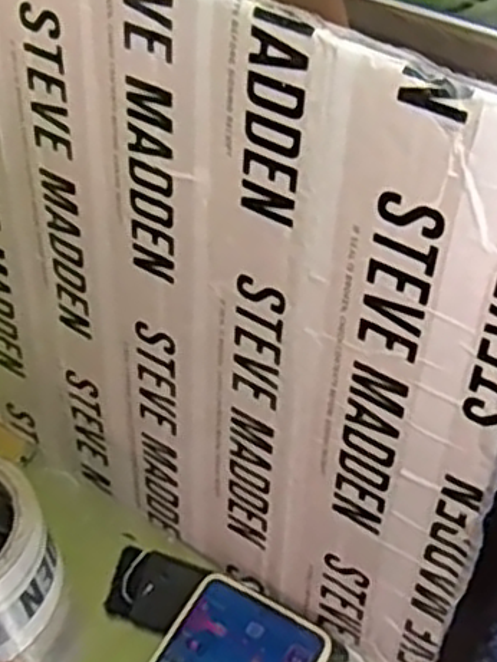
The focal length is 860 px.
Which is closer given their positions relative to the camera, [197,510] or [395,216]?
[395,216]

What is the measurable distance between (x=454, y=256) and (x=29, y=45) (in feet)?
0.719

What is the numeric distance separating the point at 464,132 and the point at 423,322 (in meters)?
0.077

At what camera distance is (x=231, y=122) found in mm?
327

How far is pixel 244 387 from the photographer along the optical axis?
1.340ft

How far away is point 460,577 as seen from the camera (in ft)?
1.239

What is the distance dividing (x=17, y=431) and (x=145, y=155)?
27.9 centimetres

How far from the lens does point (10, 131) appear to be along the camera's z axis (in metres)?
0.423

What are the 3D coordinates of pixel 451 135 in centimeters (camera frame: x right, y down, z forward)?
(6.5, -6.3, 26.9)

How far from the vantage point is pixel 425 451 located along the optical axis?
1.149 feet

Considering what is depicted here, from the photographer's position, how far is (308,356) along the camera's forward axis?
36.7 centimetres

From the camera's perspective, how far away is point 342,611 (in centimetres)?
45.4

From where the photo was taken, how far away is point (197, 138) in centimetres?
34.5

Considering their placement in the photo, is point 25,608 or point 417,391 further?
point 25,608

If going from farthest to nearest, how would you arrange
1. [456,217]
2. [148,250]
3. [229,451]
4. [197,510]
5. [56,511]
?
[56,511]
[197,510]
[229,451]
[148,250]
[456,217]

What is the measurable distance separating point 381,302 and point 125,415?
212 millimetres

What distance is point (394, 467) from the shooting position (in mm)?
366

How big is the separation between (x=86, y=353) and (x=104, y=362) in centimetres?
1.6

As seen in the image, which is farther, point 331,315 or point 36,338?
point 36,338

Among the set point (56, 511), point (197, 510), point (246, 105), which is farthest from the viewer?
point (56, 511)

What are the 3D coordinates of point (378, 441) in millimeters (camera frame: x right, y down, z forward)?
(56, 47, 365)

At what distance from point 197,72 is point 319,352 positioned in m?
0.123

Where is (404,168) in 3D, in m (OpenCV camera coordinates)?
(0.053, -0.055, 0.286)
